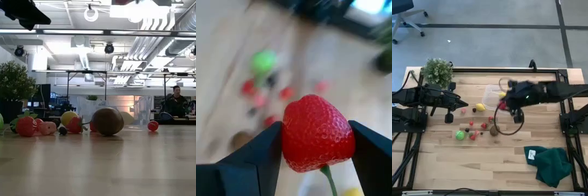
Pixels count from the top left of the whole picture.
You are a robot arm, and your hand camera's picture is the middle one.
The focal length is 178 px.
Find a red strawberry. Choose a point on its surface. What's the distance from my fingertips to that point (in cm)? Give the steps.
Where the fingertips would meet: pixel (317, 128), depth ~ 10.9 cm
Red strawberry: pixel (315, 133), depth ~ 8.7 cm
Ahead = object depth - fingertip depth = 8.7 - 10.9 = -2.2 cm
Right of the fingertips ~ -0.3 cm
Down from the fingertips ~ -0.1 cm
Total distance = sqrt(ahead**2 + right**2 + down**2) = sqrt((-2.2)**2 + (-0.3)**2 + (-0.1)**2) = 2.2 cm
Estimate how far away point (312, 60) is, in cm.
50.2
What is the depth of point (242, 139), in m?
0.359
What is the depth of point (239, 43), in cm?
45.6
